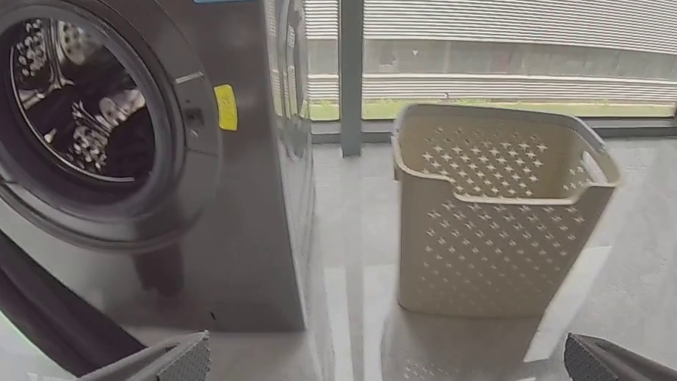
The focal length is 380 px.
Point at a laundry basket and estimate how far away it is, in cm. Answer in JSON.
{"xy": [506, 235], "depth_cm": 58.9}
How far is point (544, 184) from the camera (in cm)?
78.9
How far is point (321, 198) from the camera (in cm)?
102.2
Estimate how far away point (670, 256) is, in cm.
82.6
